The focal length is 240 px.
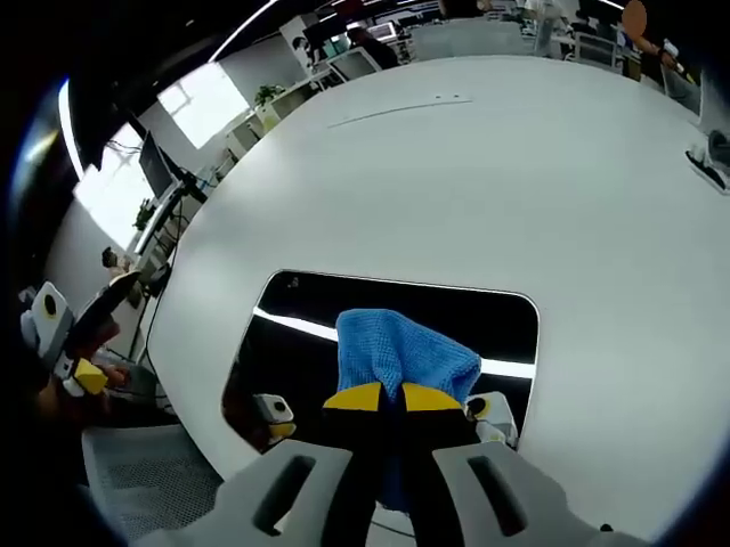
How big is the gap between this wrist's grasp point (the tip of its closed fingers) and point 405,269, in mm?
77

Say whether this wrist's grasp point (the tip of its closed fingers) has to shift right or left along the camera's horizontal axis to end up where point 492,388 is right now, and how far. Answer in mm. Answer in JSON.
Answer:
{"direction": "right", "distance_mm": 50}

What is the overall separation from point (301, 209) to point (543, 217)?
0.26 m

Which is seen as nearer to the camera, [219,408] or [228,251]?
[219,408]

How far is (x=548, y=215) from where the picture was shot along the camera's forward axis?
15.1 cm

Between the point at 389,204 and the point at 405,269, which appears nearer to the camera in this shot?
the point at 405,269

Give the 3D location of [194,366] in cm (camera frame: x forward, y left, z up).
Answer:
(21.1, 22.0, -10.7)

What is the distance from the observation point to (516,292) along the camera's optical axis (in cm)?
13.1

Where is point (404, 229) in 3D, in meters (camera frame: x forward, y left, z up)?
(0.195, -0.022, 0.040)

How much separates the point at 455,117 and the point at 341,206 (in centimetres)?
22.0

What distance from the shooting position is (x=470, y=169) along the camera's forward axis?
0.21m

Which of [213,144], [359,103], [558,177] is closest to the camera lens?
[558,177]

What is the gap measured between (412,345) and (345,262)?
104 mm

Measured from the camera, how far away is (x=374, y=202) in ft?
0.75

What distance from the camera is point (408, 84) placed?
44.8cm

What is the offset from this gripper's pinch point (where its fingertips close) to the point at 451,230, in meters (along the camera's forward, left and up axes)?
(0.050, -0.046, 0.092)

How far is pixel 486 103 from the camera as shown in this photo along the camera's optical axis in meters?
0.28

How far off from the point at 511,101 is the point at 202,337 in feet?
1.85

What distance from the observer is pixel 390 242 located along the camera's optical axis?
19.4cm

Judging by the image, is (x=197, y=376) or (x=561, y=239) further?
(x=197, y=376)

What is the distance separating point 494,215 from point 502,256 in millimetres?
40

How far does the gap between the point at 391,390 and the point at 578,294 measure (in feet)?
0.43

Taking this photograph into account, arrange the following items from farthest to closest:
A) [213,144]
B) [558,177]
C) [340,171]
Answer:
1. [213,144]
2. [340,171]
3. [558,177]

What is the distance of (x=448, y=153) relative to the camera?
23.4cm

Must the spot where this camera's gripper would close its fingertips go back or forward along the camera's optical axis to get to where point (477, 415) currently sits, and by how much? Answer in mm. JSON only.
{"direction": "back", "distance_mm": 22}

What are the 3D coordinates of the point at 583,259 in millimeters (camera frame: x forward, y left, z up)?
(123, -145, 13)

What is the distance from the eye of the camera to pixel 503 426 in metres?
0.10
